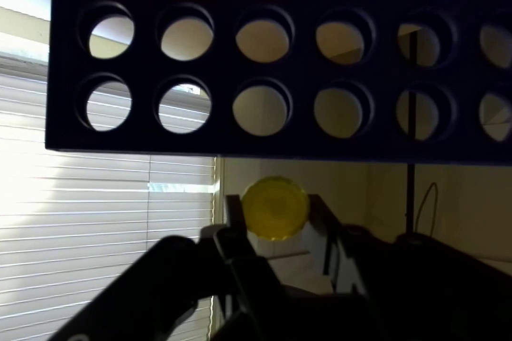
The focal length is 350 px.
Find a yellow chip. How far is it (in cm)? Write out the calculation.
Location: (276, 199)
Opposite edges: (270, 176), (281, 239)
Size in the image = sqrt((281 - 270)^2 + (239 - 176)^2) = 64 px
Physical size: about 2.8 cm
Depth = focal length * physical size / size in the image = 350 * 2.8 / 64 = 15.3 cm
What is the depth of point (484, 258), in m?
0.941
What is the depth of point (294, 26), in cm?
15.0
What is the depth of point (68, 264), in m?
0.619
